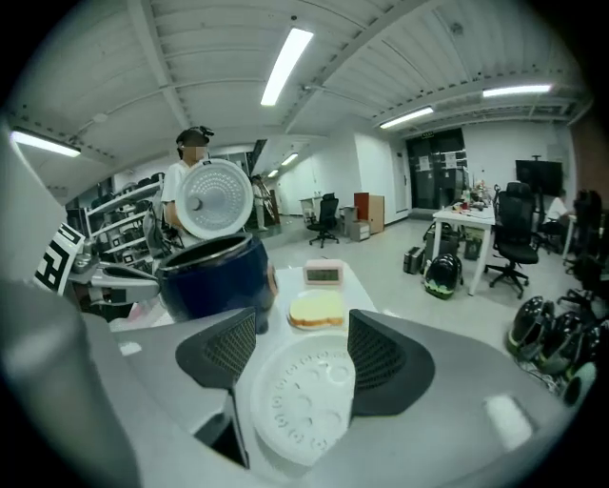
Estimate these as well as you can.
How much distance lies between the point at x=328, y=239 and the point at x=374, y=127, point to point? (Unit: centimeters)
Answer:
Estimated: 308.5 cm.
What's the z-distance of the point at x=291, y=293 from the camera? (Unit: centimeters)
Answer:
Roughly 46.1 cm.
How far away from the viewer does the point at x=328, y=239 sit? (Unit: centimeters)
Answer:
Maybe 332.6 cm.
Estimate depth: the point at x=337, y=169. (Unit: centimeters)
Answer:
Around 347.6 cm.
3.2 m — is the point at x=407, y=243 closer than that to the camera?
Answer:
yes
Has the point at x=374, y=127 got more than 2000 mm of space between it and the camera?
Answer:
yes
